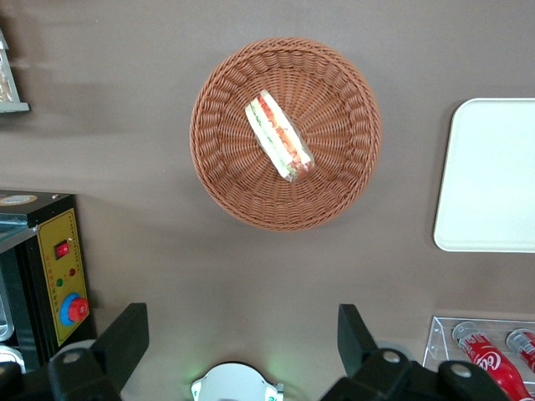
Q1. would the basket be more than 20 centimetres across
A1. yes

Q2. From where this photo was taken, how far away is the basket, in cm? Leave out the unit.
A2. 53.2

